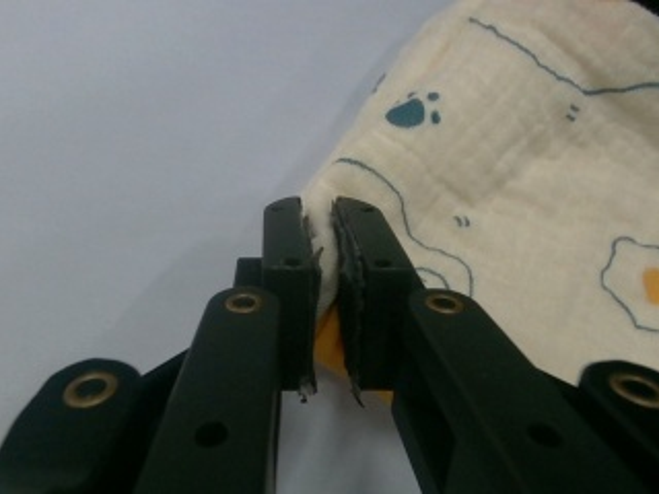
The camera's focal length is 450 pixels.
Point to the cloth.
column 519, row 186
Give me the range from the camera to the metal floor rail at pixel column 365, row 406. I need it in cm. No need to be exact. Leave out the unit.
not found
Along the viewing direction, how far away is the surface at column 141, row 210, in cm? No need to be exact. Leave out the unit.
12
